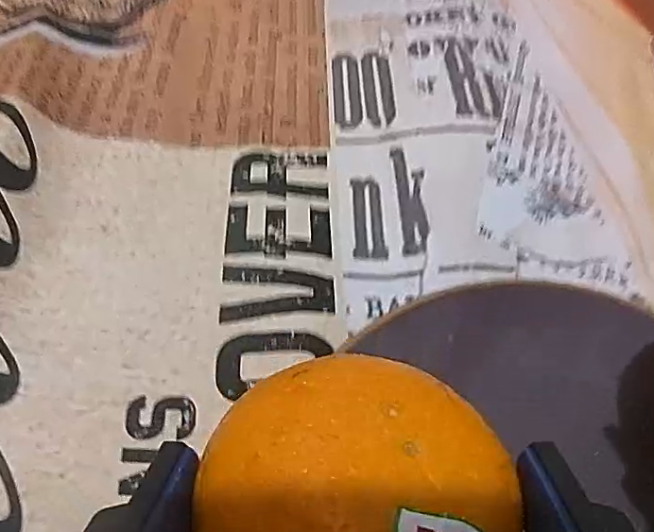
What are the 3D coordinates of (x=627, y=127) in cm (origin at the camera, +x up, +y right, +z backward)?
(7.4, 15.3, -26.6)

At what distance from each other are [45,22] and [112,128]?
8.2 centimetres

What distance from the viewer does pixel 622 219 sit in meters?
0.24

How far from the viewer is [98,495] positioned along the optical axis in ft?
0.51

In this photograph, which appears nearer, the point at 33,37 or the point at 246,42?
the point at 33,37

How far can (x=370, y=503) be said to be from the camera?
0.279 ft

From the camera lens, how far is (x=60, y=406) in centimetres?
17.2

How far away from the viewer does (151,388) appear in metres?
0.18

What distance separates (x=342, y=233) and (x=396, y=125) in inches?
2.69

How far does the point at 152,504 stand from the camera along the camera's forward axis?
0.09 metres

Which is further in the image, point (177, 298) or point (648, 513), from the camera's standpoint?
point (177, 298)

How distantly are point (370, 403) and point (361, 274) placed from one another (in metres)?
0.12

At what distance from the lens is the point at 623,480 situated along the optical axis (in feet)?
0.54

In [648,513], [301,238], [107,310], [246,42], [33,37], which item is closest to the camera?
[648,513]

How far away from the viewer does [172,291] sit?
0.20 metres

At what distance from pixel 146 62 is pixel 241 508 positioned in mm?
245

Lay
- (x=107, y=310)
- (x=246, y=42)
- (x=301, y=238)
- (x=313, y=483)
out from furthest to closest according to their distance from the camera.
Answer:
1. (x=246, y=42)
2. (x=301, y=238)
3. (x=107, y=310)
4. (x=313, y=483)

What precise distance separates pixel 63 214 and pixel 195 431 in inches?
4.20

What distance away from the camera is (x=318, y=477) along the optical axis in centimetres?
8.8

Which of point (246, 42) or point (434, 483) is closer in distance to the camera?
point (434, 483)

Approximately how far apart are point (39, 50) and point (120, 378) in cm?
17.2

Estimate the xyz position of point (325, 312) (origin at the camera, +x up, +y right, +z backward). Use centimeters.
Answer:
(-1.6, -0.1, -20.6)

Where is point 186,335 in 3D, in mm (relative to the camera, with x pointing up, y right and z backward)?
(-23, -48, -194)
